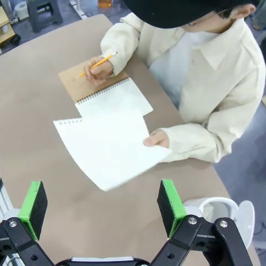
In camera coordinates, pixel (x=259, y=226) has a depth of 1418 mm.
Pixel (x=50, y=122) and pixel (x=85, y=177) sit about 202 mm from each other.
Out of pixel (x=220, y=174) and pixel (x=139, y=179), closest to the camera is pixel (x=139, y=179).
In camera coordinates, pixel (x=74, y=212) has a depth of 508 mm.
